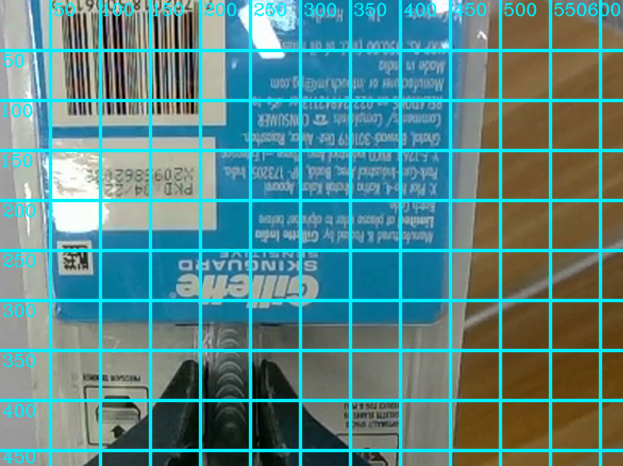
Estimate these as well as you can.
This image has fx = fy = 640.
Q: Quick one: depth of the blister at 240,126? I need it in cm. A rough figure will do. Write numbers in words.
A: Twelve centimetres
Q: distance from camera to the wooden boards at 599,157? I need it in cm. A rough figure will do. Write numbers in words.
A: Thirty centimetres
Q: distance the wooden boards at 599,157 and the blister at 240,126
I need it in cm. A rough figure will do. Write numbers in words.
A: Twenty-two centimetres
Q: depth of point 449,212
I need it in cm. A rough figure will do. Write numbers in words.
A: Thirteen centimetres
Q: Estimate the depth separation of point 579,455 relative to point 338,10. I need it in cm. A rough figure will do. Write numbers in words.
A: Twenty-five centimetres
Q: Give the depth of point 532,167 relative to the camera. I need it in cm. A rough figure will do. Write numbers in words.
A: Thirty-one centimetres
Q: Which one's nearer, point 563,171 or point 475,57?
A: Point 475,57
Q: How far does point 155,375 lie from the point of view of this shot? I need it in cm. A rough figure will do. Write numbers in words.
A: Fourteen centimetres
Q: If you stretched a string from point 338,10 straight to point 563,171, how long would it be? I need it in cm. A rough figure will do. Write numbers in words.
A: Twenty-one centimetres
